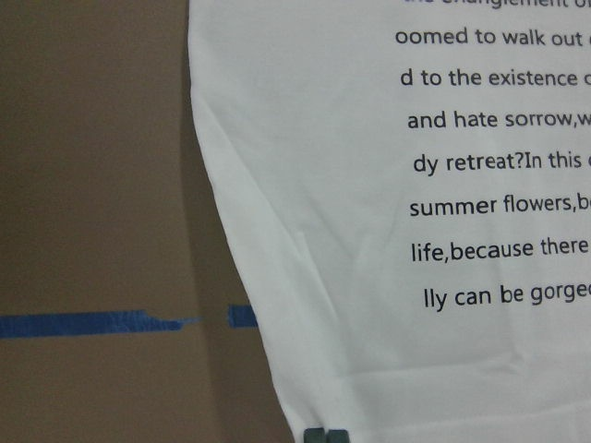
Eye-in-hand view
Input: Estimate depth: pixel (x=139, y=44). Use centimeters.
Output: 20.5 cm
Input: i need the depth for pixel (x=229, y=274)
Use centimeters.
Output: 20.1 cm
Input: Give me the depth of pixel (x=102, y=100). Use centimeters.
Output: 20.1 cm
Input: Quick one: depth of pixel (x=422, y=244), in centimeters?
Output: 21.2 cm
